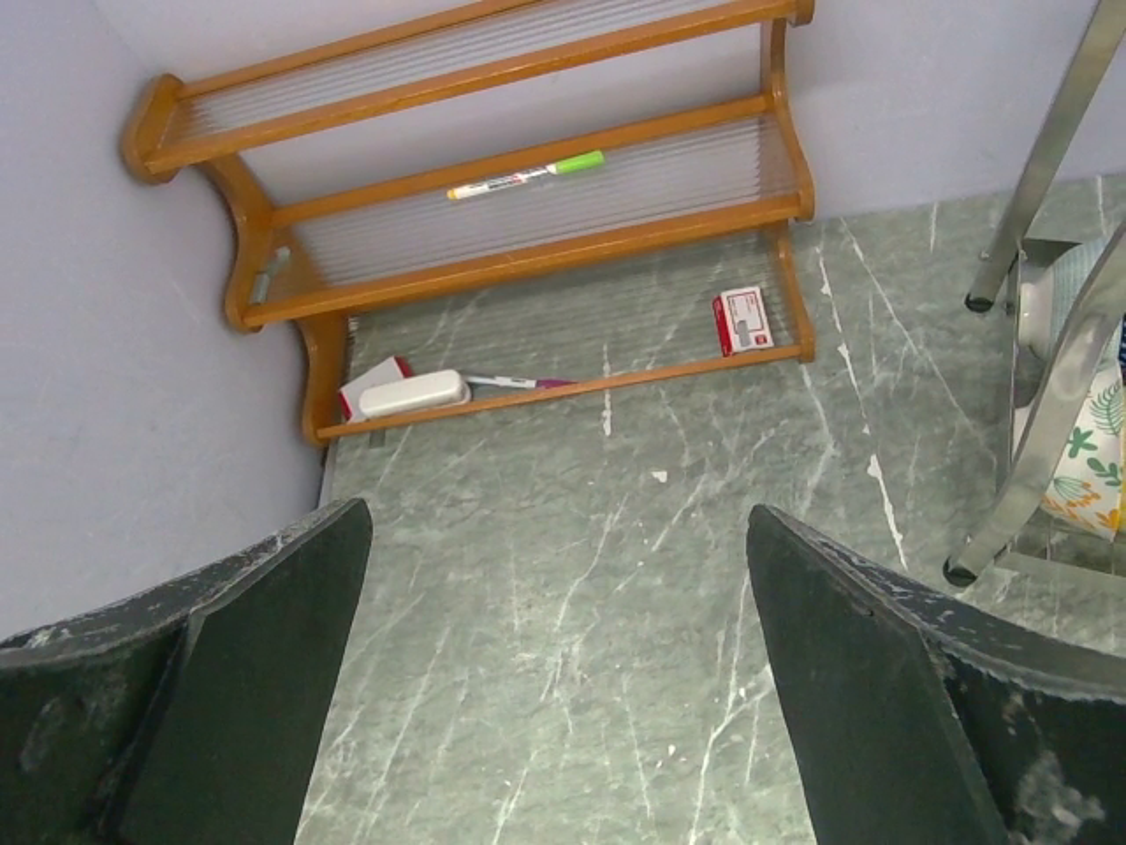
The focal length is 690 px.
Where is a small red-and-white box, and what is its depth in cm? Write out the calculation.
Location: (741, 312)
Endpoints: (716, 326), (766, 315)
Size in pixels = √((766 − 716)² + (326 − 315)²) = 51 px
Actual size ≈ 4.6 cm
Depth = focal length × actual size / size in pixels = 690 × 4.6 / 51 = 62.2 cm
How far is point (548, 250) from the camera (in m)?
0.56
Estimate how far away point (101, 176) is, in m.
0.49
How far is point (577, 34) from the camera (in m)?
0.49
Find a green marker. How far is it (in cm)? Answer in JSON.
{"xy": [592, 159], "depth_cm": 60.1}
